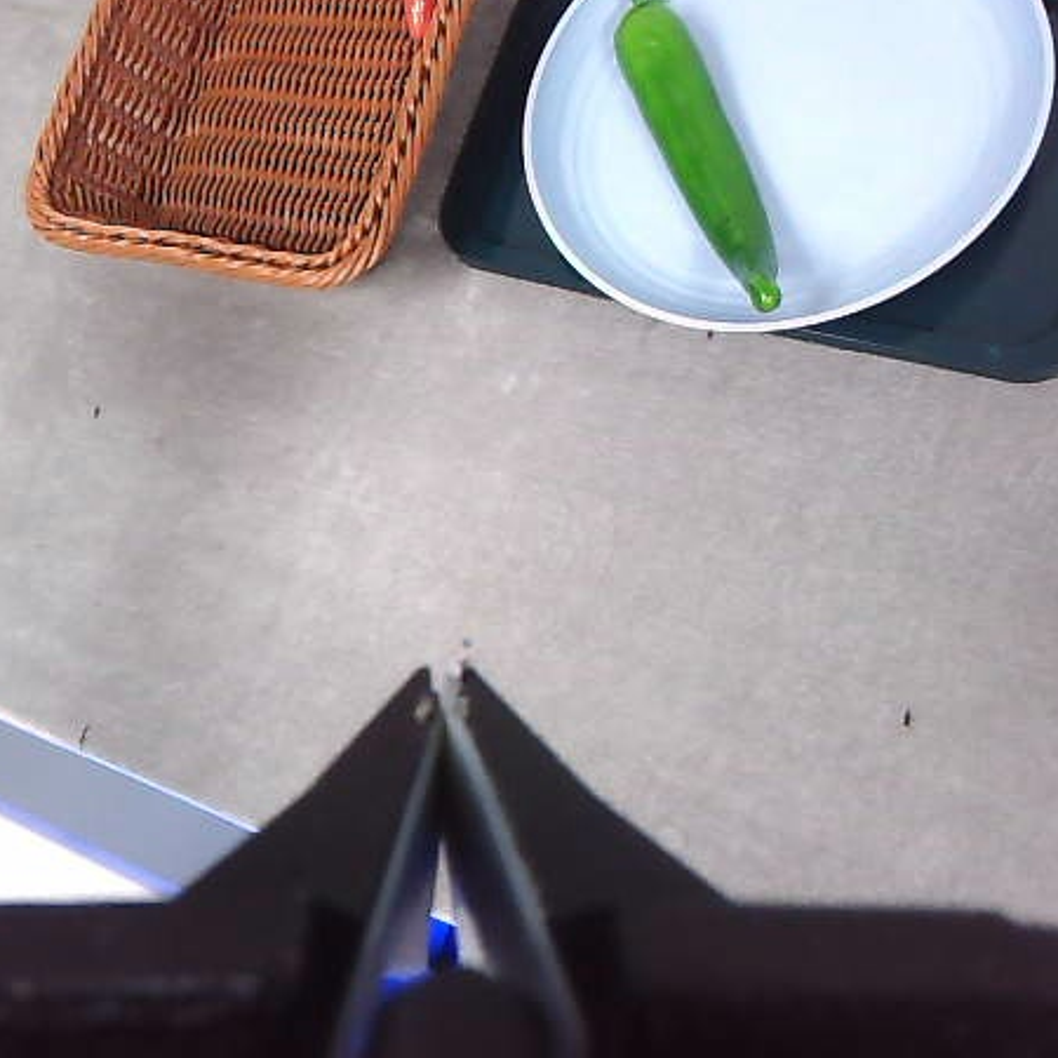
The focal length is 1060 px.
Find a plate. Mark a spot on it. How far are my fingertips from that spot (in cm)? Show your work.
Where the fingertips would meet: pixel (452, 745), depth ≈ 12.3 cm
Plate: pixel (878, 57), depth ≈ 42.7 cm
Forward = object depth - fingertip depth = 42.7 - 12.3 = 30.4 cm
Right of the fingertips ≈ 17.3 cm
Down from the fingertips ≈ -20.3 cm
Distance = sqrt(forward^2 + right^2 + down^2) = sqrt(30.4^2 + 17.3^2 + (-20.3)^2) = 40.4 cm
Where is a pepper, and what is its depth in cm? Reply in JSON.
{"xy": [664, 64], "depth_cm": 42.6}
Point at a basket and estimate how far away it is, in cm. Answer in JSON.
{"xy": [240, 123], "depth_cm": 53.5}
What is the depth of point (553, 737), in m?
0.42
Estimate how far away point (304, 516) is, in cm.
47.9
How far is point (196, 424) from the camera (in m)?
0.51
